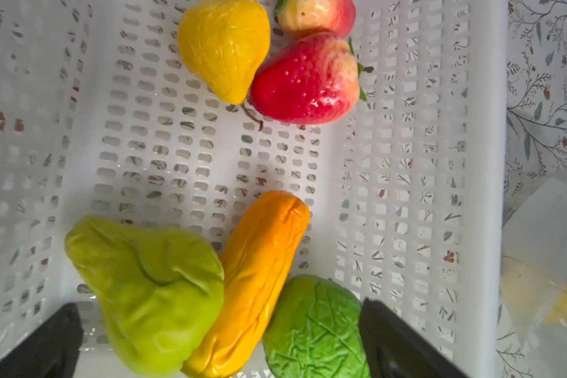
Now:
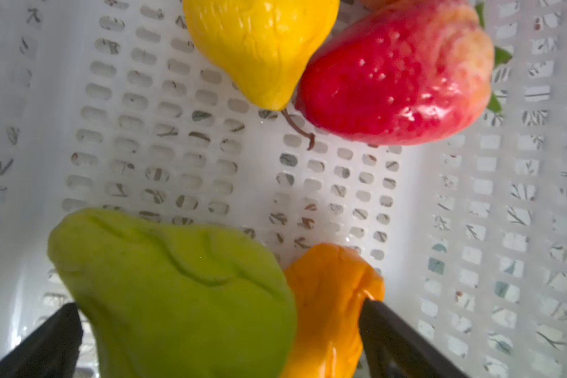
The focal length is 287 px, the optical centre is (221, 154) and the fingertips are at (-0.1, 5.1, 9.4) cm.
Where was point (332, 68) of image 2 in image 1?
[270, 77]
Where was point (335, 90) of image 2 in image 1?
[272, 90]
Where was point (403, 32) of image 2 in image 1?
[308, 55]
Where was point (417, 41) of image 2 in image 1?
[316, 60]
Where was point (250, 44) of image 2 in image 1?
[222, 63]
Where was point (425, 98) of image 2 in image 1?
[322, 93]
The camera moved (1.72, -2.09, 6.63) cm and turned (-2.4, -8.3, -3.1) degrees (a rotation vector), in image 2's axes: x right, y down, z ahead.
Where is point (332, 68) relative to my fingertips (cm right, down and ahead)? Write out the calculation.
Same point in image 1: (270, 77)
Lens distortion: small, but non-square pixels can throw off triangulation
Depth by eye ~ 12.3 cm
Right of the camera ~ 4.8 cm
Down from the camera ~ -3.4 cm
Offset = (right, down, depth) - fingertips = (4.8, -3.4, 12.3) - (-0.1, 5.1, 9.4) = (4.9, -8.5, 2.9) cm
If I closed now, would that point be between the fingertips? no
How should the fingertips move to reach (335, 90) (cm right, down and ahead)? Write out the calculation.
Same point in image 1: (272, 90)
Lens distortion: small
With the camera's turn undone = (272, 90) rotated by (2.4, 8.3, 3.1) degrees = (321, 79)
Disparity in x = 321 - 335 = -14 px
Pixels from centre = 321 - 221 = 100 px
Depth = (focal length * move right - pixels from centre * move ahead) / disparity = (287 * 1.72 - 100 * 6.63) / (-14) = (493.64 - 663) / (-14) = -169.36 / (-14) = 12.1 cm
Right of the camera ~ 4.8 cm
Down from the camera ~ -2.5 cm
Offset = (right, down, depth) - fingertips = (4.8, -2.5, 12.1) - (-0.1, 5.1, 9.4) = (4.9, -7.6, 2.7) cm
If I closed now, would that point be between the fingertips? no
